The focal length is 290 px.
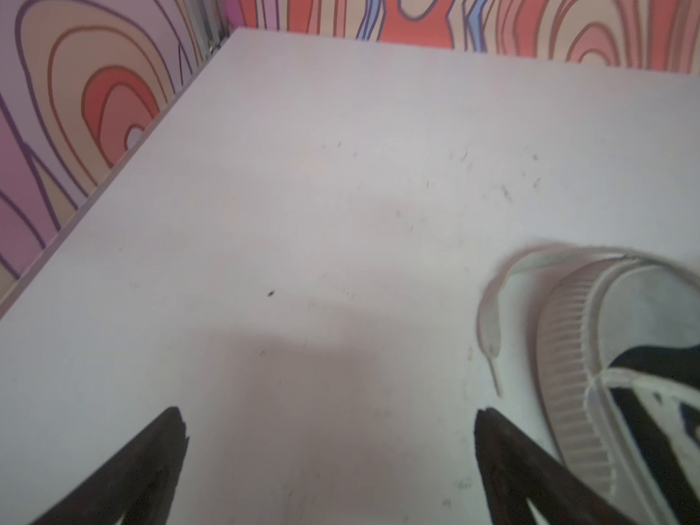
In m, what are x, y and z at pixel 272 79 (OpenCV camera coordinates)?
(-0.082, -0.180, 0.300)

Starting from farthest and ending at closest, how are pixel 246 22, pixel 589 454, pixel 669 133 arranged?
1. pixel 246 22
2. pixel 669 133
3. pixel 589 454

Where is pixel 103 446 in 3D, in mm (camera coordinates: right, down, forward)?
(-119, 83, 132)

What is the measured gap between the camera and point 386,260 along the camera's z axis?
196 millimetres

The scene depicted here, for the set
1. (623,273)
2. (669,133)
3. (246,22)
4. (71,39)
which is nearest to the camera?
(623,273)

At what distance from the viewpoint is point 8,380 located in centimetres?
14.2

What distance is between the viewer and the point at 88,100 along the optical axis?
250 mm

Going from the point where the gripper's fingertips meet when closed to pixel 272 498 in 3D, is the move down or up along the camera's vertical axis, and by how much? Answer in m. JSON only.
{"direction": "down", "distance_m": 0.049}

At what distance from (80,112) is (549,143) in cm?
41.8

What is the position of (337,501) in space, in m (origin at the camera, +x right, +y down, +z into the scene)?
(-0.006, 0.099, 0.131)

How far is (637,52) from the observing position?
356 millimetres

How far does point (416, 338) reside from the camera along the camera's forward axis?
17.1 cm

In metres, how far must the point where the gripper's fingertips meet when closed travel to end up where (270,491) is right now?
0.065

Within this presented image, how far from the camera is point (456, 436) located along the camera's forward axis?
0.485ft

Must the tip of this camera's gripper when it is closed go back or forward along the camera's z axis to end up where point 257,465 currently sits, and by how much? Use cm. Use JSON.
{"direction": "forward", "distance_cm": 3.9}

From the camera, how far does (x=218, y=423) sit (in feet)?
0.464

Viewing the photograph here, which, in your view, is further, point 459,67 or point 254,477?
point 459,67

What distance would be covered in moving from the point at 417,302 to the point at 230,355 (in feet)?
0.369

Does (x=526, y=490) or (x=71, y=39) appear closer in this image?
(x=526, y=490)

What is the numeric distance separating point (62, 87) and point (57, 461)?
27.1 centimetres

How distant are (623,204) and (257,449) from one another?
29.1cm

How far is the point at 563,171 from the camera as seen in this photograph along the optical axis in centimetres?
25.0

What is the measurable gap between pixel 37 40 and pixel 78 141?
0.236 ft

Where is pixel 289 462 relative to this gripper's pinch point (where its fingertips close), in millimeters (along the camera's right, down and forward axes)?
(-20, 38, 41)

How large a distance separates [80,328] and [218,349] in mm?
84

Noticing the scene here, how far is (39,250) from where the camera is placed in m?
0.229

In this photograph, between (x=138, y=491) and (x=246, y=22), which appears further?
(x=246, y=22)
